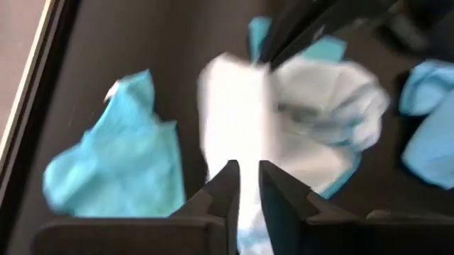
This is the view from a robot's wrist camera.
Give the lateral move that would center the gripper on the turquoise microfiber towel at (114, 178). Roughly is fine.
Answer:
18 cm left or so.
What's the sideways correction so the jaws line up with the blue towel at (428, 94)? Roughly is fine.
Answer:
31 cm right or so.
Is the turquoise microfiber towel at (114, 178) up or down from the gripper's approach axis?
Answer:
The gripper should go down.
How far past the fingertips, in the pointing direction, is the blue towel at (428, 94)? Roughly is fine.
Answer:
Roughly 26 cm.
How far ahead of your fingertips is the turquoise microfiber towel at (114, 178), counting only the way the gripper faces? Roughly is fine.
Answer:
Estimated 19 cm.
